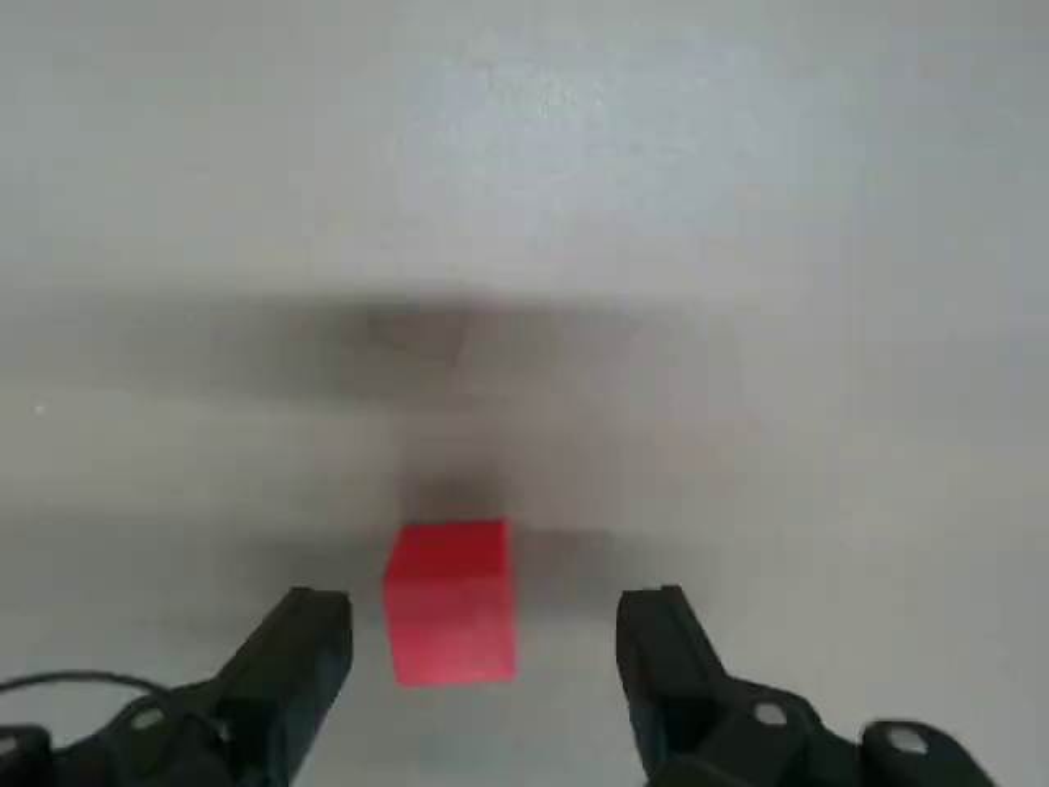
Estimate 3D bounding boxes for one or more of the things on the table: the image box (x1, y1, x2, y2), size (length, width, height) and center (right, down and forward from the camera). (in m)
- red cube: [384, 521, 516, 685], [0.035, 0.034, 0.034], [-0.021, 0.060, 0.191] m

